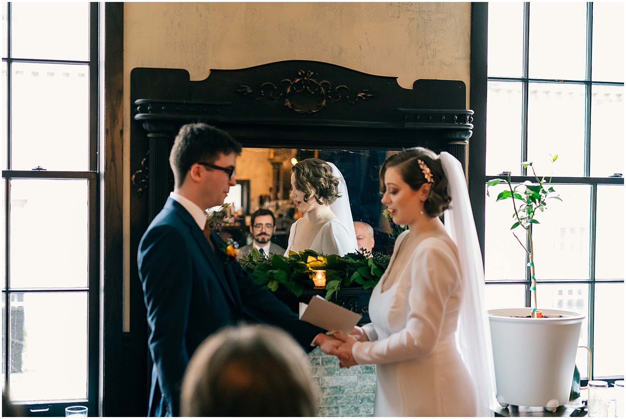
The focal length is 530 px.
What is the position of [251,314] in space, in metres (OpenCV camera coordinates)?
(-0.29, 0.50, 2.49)

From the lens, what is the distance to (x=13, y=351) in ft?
9.64

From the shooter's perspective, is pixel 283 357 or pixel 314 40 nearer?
pixel 283 357

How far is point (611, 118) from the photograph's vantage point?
349cm

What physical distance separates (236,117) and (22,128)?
123 cm

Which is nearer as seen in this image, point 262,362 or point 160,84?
point 262,362

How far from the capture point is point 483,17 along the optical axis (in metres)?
3.16

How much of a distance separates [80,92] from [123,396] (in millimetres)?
1709

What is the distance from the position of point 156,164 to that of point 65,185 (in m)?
0.63

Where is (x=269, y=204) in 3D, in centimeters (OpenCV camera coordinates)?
(-24, -3, 287)

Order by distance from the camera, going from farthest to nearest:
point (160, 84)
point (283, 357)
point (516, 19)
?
point (516, 19)
point (160, 84)
point (283, 357)

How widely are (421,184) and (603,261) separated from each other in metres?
2.12

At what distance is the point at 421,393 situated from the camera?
2.01 m

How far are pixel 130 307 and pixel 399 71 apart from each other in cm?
202

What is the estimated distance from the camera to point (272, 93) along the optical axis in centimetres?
288

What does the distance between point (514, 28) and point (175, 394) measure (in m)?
2.97

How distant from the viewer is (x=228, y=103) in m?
2.82

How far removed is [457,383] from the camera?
201 centimetres

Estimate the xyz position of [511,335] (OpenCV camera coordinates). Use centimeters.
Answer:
(108, 69, 286)

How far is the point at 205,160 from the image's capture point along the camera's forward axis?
2045mm

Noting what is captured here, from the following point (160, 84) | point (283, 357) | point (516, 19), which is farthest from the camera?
point (516, 19)

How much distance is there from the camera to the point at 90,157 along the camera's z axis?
9.75 feet
